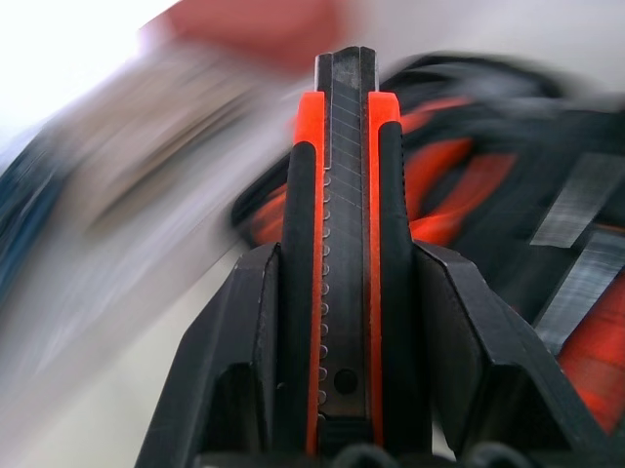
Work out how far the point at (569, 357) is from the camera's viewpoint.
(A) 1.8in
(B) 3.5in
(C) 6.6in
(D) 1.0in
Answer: (C) 6.6in
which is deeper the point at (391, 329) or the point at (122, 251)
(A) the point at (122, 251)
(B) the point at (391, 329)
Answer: (A) the point at (122, 251)
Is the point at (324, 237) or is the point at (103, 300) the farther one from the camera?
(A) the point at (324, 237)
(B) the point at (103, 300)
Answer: (B) the point at (103, 300)
